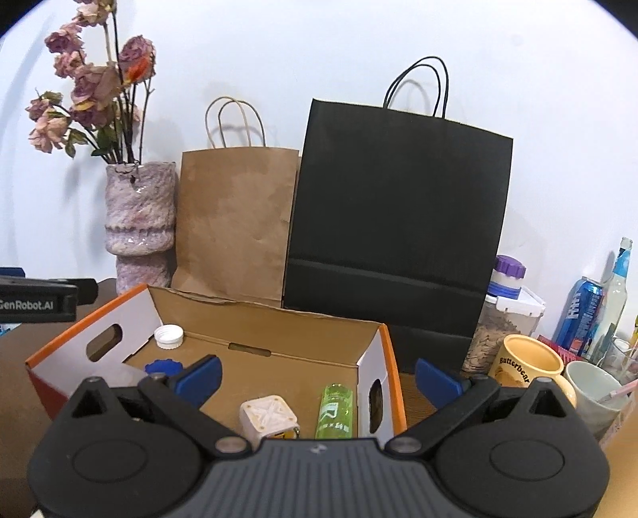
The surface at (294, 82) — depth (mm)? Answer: About 423 mm
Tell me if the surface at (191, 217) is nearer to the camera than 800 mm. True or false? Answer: True
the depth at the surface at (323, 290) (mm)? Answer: About 372 mm
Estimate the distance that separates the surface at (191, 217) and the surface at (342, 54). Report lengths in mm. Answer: About 362 mm
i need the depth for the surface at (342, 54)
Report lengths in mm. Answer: About 397 mm
